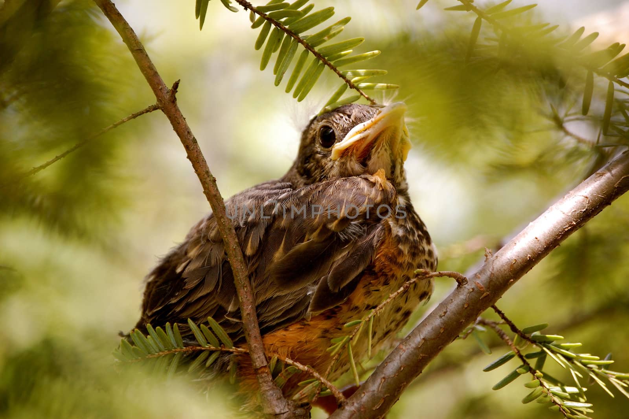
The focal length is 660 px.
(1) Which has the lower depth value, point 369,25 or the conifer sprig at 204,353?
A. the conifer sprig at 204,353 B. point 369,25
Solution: A
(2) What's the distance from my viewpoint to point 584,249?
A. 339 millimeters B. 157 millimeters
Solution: A
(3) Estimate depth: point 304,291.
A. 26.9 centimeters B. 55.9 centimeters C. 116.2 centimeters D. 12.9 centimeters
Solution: A
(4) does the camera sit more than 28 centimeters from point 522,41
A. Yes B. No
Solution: B
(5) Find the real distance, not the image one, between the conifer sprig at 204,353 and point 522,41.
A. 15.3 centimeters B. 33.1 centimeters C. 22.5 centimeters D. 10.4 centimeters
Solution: A
